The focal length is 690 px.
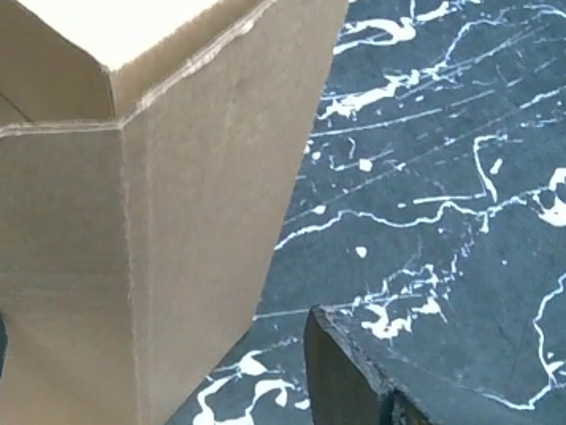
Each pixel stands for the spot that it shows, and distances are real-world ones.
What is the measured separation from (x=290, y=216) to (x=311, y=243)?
1.6 cm

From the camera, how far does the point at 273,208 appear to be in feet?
0.621

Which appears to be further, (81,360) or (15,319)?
(81,360)

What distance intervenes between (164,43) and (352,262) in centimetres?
21.0

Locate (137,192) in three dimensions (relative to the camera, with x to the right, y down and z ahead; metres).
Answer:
(-0.025, -0.003, 0.113)

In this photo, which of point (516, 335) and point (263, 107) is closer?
point (263, 107)

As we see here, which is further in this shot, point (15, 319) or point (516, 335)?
point (516, 335)

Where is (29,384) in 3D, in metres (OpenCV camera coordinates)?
(-0.069, 0.047, 0.178)

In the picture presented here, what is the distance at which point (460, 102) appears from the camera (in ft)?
1.214

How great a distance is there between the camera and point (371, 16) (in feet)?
1.305

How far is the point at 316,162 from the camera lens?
0.330 metres

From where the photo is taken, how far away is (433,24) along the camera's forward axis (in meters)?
0.402

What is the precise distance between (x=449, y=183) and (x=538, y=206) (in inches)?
1.64

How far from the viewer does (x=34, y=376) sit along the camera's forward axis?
173 millimetres

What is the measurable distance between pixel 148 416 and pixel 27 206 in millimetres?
127

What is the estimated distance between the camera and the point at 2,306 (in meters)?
0.138

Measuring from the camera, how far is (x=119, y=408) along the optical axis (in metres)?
0.200

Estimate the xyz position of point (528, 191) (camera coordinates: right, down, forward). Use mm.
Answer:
(113, -10, 343)

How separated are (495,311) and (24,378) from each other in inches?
7.92

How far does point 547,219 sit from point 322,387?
23.0 centimetres

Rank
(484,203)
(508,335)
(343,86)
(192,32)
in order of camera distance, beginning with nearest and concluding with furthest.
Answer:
(192,32) < (508,335) < (484,203) < (343,86)

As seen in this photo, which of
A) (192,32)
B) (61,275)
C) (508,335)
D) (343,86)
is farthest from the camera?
(343,86)

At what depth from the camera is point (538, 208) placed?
0.338 meters
